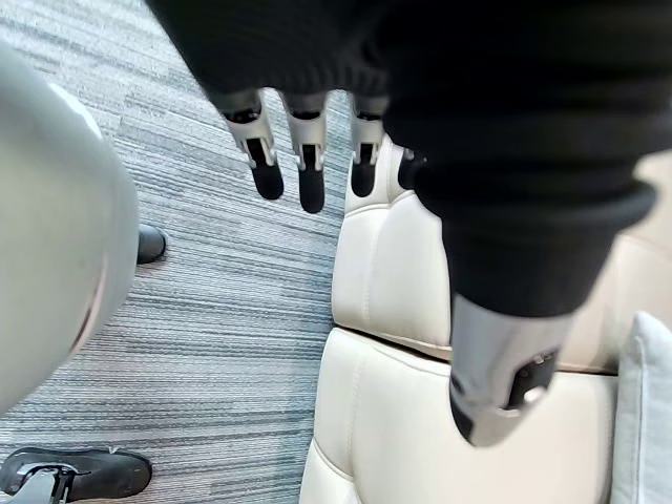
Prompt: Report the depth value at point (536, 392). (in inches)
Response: 3.0 in.

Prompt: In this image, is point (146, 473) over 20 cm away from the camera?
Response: yes

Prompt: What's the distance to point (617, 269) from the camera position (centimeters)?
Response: Its depth is about 42.6 cm.

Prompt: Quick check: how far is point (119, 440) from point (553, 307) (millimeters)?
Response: It comes to 648 mm.

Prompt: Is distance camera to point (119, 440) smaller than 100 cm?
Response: yes

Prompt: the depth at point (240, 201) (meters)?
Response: About 0.606 m.

